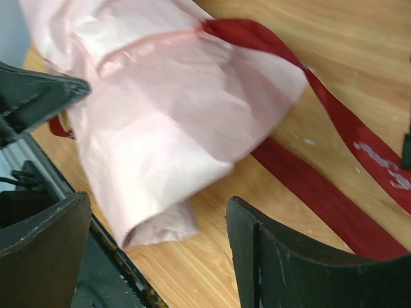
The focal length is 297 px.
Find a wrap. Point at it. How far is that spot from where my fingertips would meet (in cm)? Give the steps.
Where the fingertips would meet: pixel (157, 199), depth ≈ 14.9 cm
Wrap: pixel (156, 117), depth ≈ 20.3 cm
Forward = object depth - fingertip depth = 20.3 - 14.9 = 5.4 cm
Right of the fingertips ≈ -0.3 cm
Down from the fingertips ≈ -5.0 cm
Distance = √(forward² + right² + down²) = √(5.4² + (-0.3)² + (-5.0)²) = 7.4 cm
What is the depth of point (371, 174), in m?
0.199
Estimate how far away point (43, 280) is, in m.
0.096
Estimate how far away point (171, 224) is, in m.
0.248
